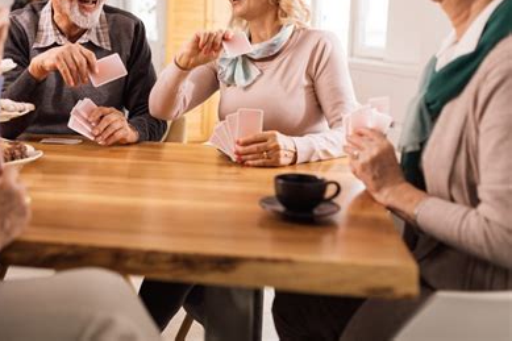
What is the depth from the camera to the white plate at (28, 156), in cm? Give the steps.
Edge pixels: (6, 162), (43, 152)
Actual span across the view ≈ 9.7 cm
Span in the image = sqrt((43 - 6)^2 + (162 - 152)^2) = 38 px
Focal length ≈ 690 px
Distance from the camera = focal length * actual span / span in the image = 690 * 9.7 / 38 = 176.1 cm
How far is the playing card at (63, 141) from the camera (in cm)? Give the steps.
Edge pixels: (40, 141), (82, 140)
Actual span across the view ≈ 12.6 cm
Span in the image = sqrt((82 - 40)^2 + (141 - 140)^2) = 42 px
Distance from the camera = focal length * actual span / span in the image = 690 * 12.6 / 42 = 207.0 cm
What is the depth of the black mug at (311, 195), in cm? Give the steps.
Edge pixels: (274, 191), (340, 191)
Actual span across the view ≈ 12.3 cm
Span in the image = 340 - 274 = 66 px
Distance from the camera = focal length * actual span / span in the image = 690 * 12.3 / 66 = 128.6 cm
